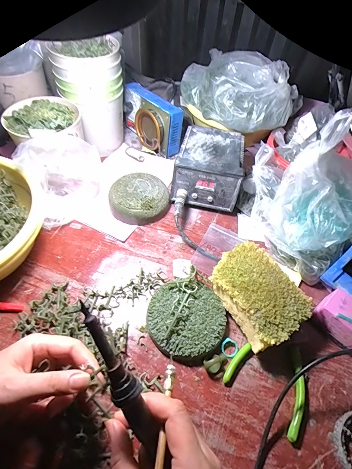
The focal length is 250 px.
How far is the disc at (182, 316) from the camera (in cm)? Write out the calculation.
Edge pixels: (188, 277), (188, 365)
True size ≈ 11.8 cm
Size in pixels = 365 − 277 = 88 px
Distance from the camera = focal length × true size / size in pixels = 250 × 11.8 / 88 = 33.5 cm
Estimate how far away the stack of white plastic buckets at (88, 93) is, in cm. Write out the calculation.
Edge pixels: (86, 39), (101, 157)
True size ≈ 22.4 cm
Size in pixels = √((101 − 86)² + (157 − 39)²) = 119 px
Distance from the camera = focal length × true size / size in pixels = 250 × 22.4 / 119 = 47.1 cm
